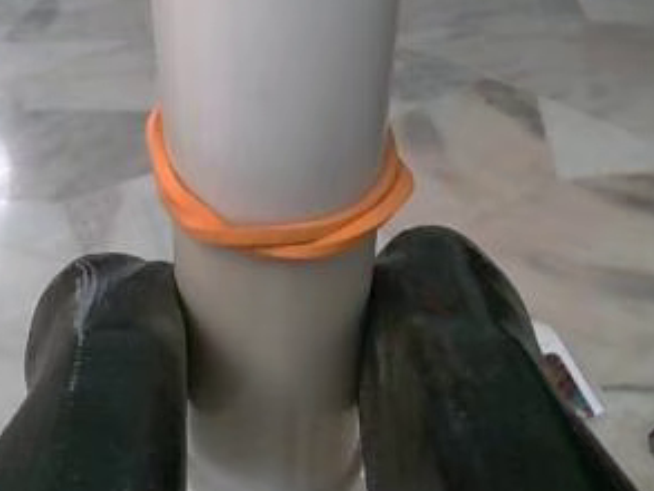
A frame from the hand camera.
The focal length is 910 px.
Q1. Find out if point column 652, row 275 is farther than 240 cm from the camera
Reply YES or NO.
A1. NO.

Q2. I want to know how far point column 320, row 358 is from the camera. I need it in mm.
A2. Roughly 92 mm from the viewpoint.

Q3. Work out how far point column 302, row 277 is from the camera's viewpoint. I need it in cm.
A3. 8.3 cm, roughly.

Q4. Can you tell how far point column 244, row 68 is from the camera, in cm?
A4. 7.0 cm from the camera.

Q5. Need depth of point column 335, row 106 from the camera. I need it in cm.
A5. Estimated at 7.3 cm.

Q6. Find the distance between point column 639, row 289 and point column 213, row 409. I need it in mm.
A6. Estimated: 1133 mm.

